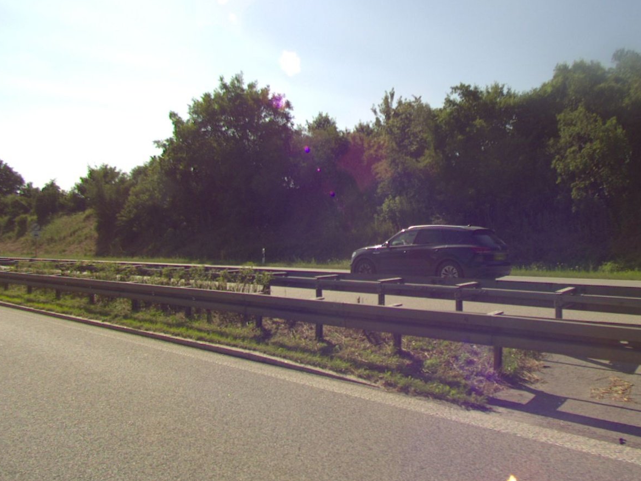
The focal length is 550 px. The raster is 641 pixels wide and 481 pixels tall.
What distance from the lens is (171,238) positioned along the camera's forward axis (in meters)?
46.9

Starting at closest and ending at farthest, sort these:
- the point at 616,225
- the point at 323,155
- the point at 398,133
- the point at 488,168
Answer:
the point at 616,225 < the point at 488,168 < the point at 398,133 < the point at 323,155

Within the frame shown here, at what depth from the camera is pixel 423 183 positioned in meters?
29.1

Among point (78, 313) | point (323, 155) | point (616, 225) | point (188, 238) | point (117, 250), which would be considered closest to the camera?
point (78, 313)

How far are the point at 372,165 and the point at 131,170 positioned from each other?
32761 mm

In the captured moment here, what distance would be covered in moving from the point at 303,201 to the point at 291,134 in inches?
271

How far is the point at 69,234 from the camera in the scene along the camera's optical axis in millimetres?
68860

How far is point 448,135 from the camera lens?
29.8 metres

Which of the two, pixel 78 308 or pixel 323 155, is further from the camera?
pixel 323 155

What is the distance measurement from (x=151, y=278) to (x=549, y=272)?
28.2 ft

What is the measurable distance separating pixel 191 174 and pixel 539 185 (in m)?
33.8

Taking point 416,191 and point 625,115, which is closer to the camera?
point 625,115

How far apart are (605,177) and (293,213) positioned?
72.0 feet

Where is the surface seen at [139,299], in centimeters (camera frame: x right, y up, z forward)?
(-328, -105, 1021)

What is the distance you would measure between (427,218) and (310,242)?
8.07 m

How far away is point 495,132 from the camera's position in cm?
2858

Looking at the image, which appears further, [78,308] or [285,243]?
[285,243]

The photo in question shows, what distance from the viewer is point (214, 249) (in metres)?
42.1

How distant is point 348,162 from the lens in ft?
128

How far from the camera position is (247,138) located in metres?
45.6

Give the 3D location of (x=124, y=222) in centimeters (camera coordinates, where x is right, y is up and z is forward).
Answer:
(-1894, 169, 5457)

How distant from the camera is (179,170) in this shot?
49.0 m

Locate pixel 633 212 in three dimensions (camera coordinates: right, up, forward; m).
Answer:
(13.75, 1.20, 23.21)
